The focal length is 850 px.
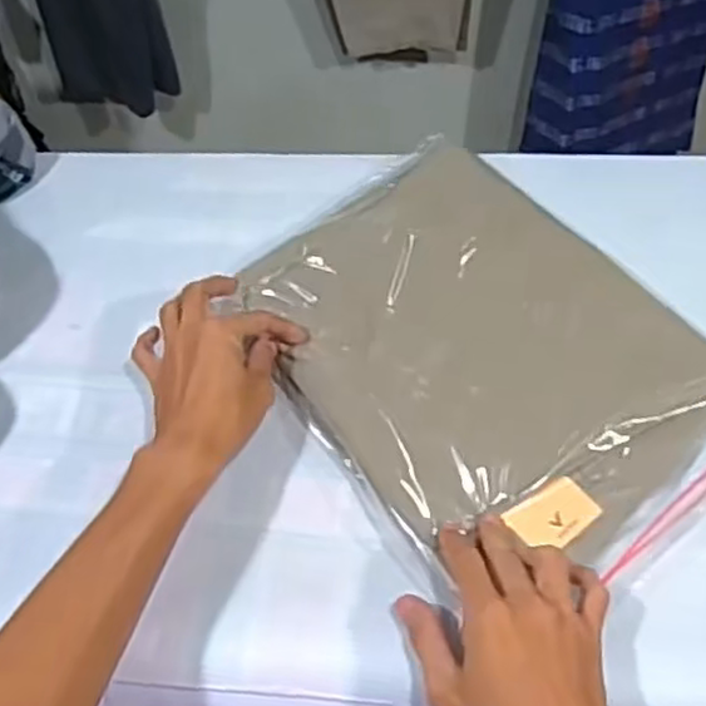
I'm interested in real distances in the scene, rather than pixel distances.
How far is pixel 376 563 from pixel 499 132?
145.3 centimetres

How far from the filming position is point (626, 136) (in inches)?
66.13

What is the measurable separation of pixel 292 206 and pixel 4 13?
1.22 metres

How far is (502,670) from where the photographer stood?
1.502 ft

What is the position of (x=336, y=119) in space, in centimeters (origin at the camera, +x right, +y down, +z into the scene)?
(-3.5, -50.9, 182.5)

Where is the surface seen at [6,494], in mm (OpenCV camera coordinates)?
(-249, 102, 614)

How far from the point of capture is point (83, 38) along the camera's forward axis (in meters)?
1.56

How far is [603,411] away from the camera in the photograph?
23.46 inches

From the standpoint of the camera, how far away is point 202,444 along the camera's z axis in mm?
548

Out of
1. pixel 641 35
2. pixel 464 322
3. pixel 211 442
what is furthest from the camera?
pixel 641 35

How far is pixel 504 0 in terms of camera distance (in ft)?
5.49

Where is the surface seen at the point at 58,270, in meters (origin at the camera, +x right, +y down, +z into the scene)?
(-0.250, -0.070, 0.713)

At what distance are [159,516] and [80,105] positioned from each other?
1.49 meters

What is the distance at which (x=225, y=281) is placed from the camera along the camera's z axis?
63.3 centimetres

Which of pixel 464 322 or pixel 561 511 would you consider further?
pixel 464 322

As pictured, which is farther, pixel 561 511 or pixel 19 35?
pixel 19 35

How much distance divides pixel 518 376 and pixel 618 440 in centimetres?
8.3

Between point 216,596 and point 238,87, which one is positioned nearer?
point 216,596

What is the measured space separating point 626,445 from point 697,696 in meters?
0.16

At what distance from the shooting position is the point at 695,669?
51.4cm

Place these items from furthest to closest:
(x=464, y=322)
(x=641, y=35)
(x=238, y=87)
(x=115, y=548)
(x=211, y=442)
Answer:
(x=238, y=87)
(x=641, y=35)
(x=464, y=322)
(x=211, y=442)
(x=115, y=548)

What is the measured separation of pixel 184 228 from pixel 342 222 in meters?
0.14

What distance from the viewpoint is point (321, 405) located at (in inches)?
23.93
